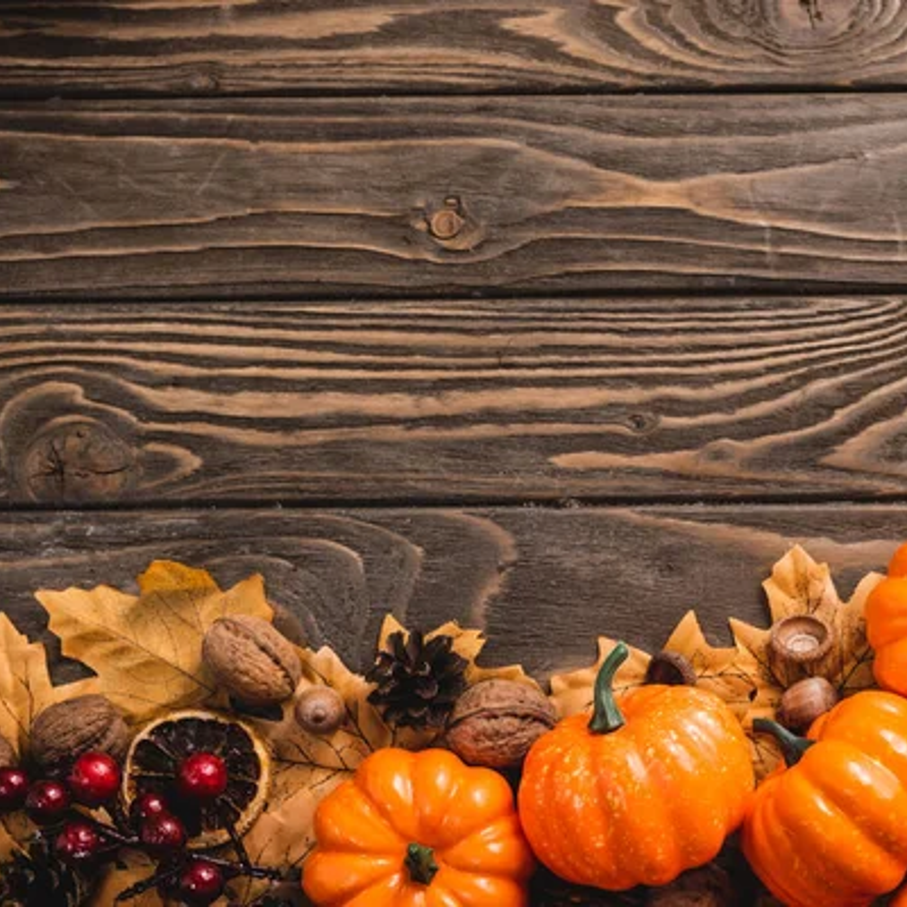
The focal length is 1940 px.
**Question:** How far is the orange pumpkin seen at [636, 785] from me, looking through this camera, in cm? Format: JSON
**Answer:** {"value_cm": 65.9}

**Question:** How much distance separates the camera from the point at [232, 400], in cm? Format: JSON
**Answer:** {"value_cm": 74.3}

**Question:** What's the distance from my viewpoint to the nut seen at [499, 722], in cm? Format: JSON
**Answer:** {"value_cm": 69.8}

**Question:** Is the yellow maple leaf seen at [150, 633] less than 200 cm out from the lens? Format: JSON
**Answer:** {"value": true}

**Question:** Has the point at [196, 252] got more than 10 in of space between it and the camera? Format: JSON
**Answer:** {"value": true}

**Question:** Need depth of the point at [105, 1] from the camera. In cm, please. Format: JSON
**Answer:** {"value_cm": 75.3}

